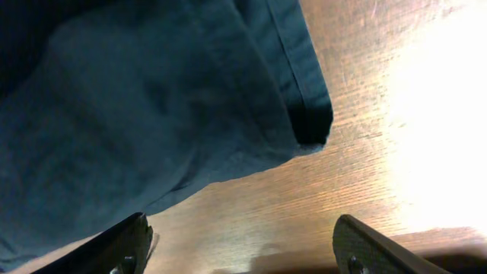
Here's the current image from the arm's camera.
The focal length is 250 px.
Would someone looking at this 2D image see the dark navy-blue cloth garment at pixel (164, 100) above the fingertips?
yes

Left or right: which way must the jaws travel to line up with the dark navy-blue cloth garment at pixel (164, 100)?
left

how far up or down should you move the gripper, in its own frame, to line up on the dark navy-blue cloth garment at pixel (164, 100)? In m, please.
up 0.031 meters

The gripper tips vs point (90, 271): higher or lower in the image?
higher

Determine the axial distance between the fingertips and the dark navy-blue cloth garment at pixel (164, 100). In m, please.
about 0.065 meters

